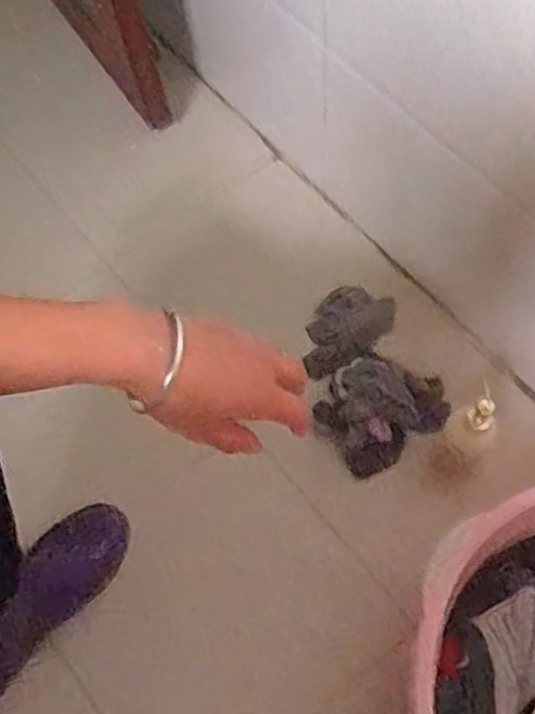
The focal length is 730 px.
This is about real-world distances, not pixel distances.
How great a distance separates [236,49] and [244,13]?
0.070m

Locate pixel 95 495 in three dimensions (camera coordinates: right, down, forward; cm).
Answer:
(-18.6, 15.0, 83.4)

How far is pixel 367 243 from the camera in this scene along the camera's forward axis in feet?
3.257

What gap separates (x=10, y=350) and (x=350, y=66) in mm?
586

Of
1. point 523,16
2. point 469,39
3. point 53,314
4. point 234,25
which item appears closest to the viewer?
point 53,314

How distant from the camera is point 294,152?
1.026m

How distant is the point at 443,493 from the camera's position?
2.708 feet

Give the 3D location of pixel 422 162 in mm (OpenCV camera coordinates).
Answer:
(181, -227, 822)

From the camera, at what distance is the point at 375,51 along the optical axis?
2.525 feet

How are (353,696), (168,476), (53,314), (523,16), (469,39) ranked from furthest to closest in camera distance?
1. (168,476)
2. (353,696)
3. (469,39)
4. (523,16)
5. (53,314)

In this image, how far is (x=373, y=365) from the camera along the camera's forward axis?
84.6 centimetres

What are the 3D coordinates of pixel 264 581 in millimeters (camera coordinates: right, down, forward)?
(-1, 248, 827)

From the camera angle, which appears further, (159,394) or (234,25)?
(234,25)

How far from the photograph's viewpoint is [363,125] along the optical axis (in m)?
0.872

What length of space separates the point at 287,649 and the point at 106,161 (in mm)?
771

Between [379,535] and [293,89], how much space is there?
0.581 metres

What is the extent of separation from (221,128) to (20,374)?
30.55 inches

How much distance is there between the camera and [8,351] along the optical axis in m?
0.396

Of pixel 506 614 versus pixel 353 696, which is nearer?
pixel 506 614

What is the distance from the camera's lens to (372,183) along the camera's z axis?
0.937 m

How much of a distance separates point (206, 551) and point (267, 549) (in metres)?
0.068

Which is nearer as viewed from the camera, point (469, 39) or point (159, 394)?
point (159, 394)

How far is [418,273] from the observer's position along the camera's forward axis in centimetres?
95.1
